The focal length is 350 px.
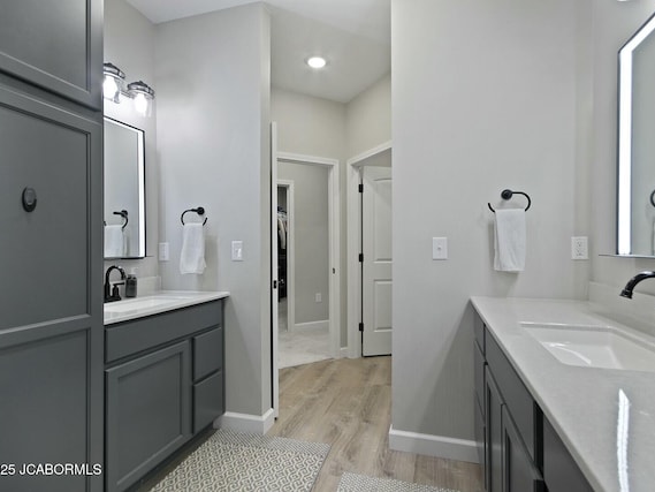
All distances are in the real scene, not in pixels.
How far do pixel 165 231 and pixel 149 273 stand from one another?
307mm

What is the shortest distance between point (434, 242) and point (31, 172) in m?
1.76

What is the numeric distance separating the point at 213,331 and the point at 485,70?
2.20 m

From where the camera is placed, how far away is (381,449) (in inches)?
79.2

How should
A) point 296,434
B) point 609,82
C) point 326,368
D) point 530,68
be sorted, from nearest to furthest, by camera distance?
point 609,82
point 530,68
point 296,434
point 326,368

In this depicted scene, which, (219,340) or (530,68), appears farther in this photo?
(219,340)

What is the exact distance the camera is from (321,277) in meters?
5.12

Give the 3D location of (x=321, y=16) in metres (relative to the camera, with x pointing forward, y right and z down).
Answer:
(2.42, -0.04, -1.59)

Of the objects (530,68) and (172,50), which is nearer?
(530,68)

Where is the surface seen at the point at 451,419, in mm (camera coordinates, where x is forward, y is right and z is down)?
(1930, 703, 980)

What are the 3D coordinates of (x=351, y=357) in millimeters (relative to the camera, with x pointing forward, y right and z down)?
(3666, 261, 1183)

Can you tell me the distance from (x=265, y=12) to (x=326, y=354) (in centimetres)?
317

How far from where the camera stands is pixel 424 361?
1.98m

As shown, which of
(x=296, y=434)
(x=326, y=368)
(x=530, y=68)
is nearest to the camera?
(x=530, y=68)

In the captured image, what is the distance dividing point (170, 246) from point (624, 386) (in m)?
2.45

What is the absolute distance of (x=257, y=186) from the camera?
2.26 meters

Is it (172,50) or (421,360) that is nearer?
(421,360)

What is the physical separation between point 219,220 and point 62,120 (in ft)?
3.85

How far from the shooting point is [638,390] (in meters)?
0.67

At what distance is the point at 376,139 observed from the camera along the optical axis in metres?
3.27

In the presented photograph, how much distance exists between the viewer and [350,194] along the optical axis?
3616 millimetres

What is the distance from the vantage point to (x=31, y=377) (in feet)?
3.68

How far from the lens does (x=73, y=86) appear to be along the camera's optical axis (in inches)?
49.1
